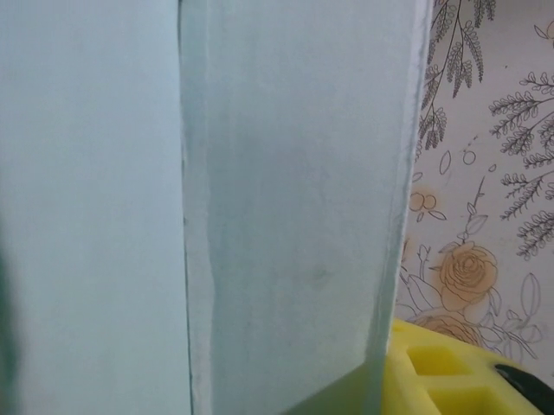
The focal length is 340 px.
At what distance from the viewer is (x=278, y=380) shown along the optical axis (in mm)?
60

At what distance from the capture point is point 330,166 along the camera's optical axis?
0.055 m

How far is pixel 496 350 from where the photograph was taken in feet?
0.533

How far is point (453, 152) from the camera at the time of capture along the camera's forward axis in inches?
6.33

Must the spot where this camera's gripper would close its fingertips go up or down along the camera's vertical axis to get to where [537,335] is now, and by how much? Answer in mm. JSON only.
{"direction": "down", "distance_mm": 27}

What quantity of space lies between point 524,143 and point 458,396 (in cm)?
14.5

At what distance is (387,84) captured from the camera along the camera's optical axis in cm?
5.5

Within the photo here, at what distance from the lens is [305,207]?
5.6 cm

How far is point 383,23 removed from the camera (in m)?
0.053

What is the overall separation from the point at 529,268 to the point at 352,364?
0.143 meters

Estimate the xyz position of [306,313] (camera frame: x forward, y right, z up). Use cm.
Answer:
(5.9, 0.5, -1.8)

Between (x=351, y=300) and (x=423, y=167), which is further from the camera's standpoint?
(x=423, y=167)

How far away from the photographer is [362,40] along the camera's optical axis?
53 mm

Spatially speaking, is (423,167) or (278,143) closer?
(278,143)

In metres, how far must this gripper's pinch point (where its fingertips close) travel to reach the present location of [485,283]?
0.119

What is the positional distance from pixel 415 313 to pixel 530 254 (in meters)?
0.061

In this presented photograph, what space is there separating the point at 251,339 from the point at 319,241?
0.021m

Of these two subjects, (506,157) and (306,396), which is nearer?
(306,396)

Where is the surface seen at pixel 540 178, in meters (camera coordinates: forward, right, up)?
(0.157, 0.123, 0.014)

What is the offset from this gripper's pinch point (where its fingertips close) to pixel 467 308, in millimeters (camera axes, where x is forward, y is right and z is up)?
(69, 90, -15)

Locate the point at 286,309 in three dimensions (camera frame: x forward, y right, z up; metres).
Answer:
(0.058, 0.001, -0.017)

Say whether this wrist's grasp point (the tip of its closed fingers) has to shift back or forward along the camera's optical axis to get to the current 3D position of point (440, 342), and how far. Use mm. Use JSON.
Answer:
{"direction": "back", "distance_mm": 22}

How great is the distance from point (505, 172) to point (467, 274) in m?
0.052

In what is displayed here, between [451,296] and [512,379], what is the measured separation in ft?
0.371

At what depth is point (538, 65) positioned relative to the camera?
0.509 ft
